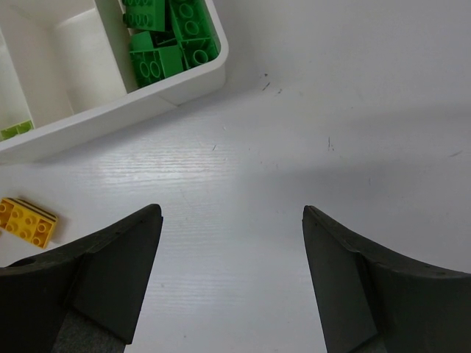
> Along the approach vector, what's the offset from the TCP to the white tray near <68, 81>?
~18.5 cm.
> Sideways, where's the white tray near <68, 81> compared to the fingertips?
17.8 cm to the left.
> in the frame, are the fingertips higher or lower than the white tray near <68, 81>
Lower.
